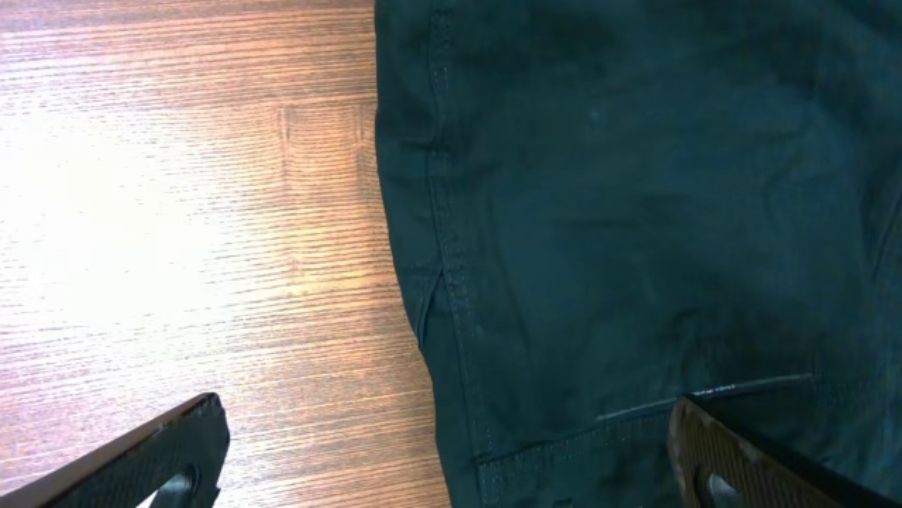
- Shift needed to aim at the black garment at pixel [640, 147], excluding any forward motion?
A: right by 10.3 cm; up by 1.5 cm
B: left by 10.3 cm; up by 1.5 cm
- A
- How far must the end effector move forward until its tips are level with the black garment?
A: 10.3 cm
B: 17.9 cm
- B
